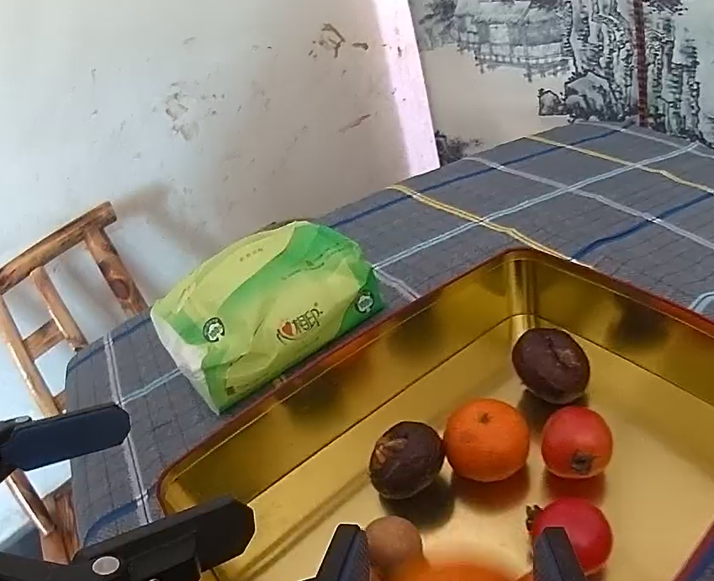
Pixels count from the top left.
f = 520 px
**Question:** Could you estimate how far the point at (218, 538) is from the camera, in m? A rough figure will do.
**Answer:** The depth is 0.13 metres.

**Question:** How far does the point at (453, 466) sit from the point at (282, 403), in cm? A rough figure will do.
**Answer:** Around 8 centimetres, point to point.

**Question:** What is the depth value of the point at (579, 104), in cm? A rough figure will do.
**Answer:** 75 centimetres, roughly.

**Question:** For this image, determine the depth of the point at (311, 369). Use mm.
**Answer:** The depth is 237 millimetres.

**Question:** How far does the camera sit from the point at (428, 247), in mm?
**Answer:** Close to 420 millimetres.

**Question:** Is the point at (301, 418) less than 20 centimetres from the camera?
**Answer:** No.

